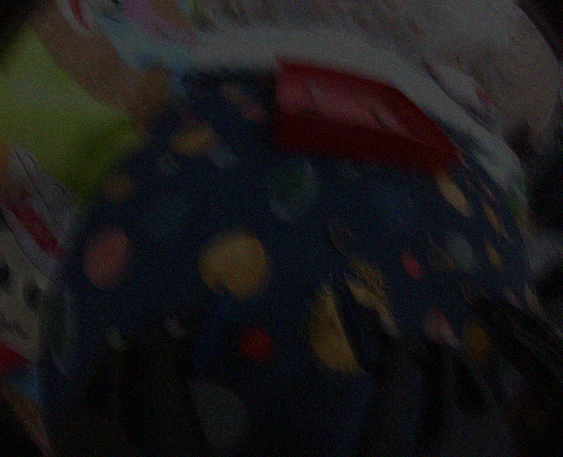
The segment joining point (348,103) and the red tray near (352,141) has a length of 18 cm.
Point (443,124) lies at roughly 38 cm from the camera.
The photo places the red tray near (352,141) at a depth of 20 cm.
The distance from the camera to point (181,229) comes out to 15 cm.
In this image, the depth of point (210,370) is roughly 10 cm.
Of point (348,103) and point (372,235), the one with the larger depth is point (348,103).
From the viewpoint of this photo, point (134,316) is 11 cm away.
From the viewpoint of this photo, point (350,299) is 10 cm away.
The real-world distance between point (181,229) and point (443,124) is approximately 59 cm.
